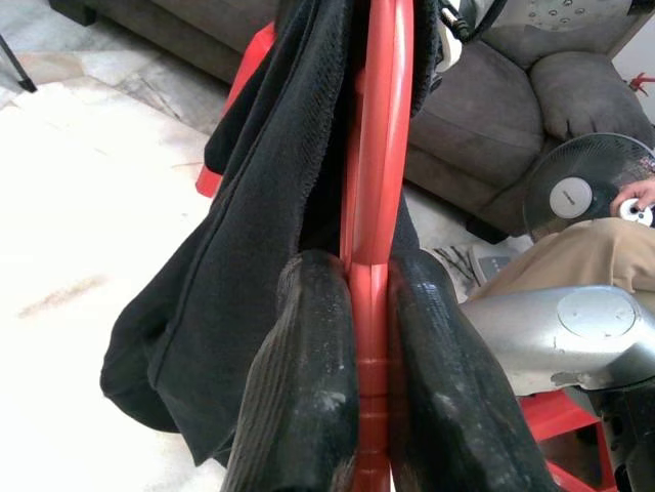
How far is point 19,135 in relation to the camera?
3.245ft

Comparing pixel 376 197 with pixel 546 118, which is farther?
pixel 546 118

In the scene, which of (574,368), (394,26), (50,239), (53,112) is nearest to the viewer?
(394,26)

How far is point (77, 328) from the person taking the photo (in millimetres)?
783

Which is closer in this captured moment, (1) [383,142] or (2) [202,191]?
(1) [383,142]

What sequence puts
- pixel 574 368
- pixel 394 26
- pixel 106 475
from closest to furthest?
pixel 394 26 < pixel 574 368 < pixel 106 475

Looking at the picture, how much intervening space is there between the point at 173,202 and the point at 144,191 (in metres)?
0.073

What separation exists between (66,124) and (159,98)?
0.890 feet

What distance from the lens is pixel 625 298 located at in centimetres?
30.3

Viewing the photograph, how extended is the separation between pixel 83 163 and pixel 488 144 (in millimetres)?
1020

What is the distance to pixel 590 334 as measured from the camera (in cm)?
29.7

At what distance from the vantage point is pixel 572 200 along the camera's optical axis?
0.992m

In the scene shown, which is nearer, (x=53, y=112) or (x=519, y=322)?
(x=519, y=322)

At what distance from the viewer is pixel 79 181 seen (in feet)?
3.182

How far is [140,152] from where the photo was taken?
1.084m

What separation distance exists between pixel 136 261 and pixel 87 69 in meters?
0.683

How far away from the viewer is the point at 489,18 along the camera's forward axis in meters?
0.282

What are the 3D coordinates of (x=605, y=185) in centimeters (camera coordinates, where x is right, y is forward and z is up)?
(63.0, 94.0, 13.6)

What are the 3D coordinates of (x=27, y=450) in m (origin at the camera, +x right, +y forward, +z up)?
(-0.473, 0.655, -0.323)

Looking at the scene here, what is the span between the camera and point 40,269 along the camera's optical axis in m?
0.824

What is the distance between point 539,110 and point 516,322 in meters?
0.971

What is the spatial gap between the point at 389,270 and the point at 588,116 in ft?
3.833

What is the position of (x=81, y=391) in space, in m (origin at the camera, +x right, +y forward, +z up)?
(-0.431, 0.725, -0.255)
